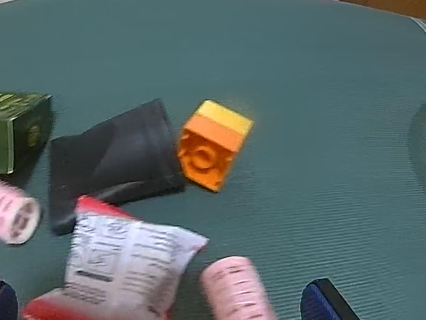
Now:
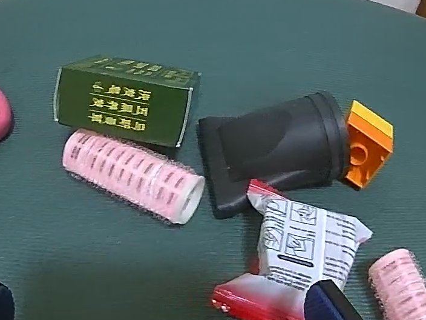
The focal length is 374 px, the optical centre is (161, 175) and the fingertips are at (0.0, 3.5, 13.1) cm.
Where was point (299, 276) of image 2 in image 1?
[94, 291]
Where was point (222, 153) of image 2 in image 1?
[61, 172]
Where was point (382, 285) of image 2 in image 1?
[211, 295]
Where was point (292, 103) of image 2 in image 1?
[122, 116]
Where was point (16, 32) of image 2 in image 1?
out of view
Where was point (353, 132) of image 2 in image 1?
[191, 136]
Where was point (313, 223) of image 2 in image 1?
[122, 237]
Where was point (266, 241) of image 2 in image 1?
[69, 257]
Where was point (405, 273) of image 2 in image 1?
[232, 282]
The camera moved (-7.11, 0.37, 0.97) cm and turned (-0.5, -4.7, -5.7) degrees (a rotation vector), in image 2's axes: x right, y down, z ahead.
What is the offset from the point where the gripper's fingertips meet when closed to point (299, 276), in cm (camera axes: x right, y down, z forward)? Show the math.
Match in image 1: (94, 291)
Lens distortion: too large to triangulate
Depth by eye ~ 14.1 cm
Right of the camera ~ 5.6 cm
Down from the camera ~ 4.1 cm
From the fingertips = (right, down, depth) - fingertips = (5.6, 4.1, 14.1) - (0.0, 3.5, 13.1) = (5.6, 0.6, 1.0) cm
If I closed now, would that point be between the fingertips? no
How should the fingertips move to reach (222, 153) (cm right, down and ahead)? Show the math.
Match in image 1: (61, 172)
Lens distortion: small
Without the rotation = (61, 172) rotated by (0.5, 4.7, 5.7) degrees = (94, 161)
Parallax in x = 94 - 222 = -128 px
Pixels from centre = 94 - 161 = -67 px
Depth = (focal length * move right - pixels from centre * move ahead) / parallax = (374 * (-7.11) - (-67) * 0.97) / (-128) = (-2659.14 - (-64.99)) / (-128) = -2594.15 / (-128) = 20.3 cm
Right of the camera = (x - centre x) * depth / focal length = (222 - 161) * 20.3 / 374 = 3.3 cm
Down from the camera = (y - centre y) * depth / focal length = (153 - 175) * 20.3 / 374 = -1.2 cm
From the fingertips = (right, down, depth) - fingertips = (3.3, -1.2, 20.3) - (0.0, 3.5, 13.1) = (3.3, -4.7, 7.2) cm
If I closed now, would that point be between the fingertips? no
